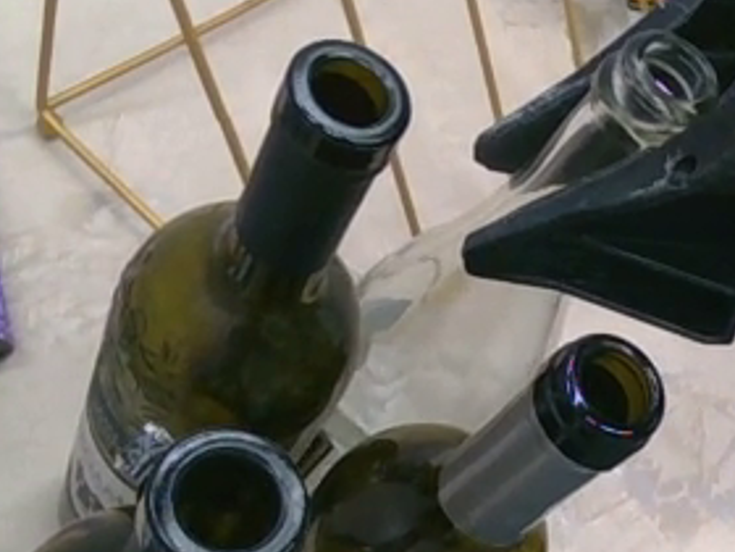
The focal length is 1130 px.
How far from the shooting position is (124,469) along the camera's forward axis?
370 millimetres

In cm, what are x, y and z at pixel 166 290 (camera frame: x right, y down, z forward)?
(-5.4, 0.5, 32.0)

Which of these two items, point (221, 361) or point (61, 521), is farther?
point (61, 521)

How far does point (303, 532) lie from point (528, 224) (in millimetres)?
137

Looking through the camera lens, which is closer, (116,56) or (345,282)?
(345,282)

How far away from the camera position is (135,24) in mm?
631

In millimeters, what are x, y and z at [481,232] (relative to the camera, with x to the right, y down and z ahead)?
(33, -12, 324)

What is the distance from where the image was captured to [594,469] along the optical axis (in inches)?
9.64

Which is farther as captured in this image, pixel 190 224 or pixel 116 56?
pixel 116 56

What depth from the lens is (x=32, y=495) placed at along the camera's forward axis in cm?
48.4

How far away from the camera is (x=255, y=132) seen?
0.621 m

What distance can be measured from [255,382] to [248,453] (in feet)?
0.369

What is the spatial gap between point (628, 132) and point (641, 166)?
15 millimetres

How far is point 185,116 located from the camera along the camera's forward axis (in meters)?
0.610

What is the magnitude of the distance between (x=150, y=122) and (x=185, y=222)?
283mm

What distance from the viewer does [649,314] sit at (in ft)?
1.043

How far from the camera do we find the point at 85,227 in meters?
0.558

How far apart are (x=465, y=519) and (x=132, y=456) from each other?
4.79 inches

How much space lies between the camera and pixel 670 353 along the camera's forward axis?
2.083 feet

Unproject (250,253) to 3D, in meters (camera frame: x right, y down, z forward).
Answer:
(-0.029, -0.005, 0.302)

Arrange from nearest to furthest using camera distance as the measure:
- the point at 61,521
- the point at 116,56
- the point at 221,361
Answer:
the point at 221,361 → the point at 61,521 → the point at 116,56

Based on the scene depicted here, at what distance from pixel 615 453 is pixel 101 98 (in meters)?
0.421

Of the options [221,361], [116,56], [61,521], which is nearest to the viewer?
[221,361]
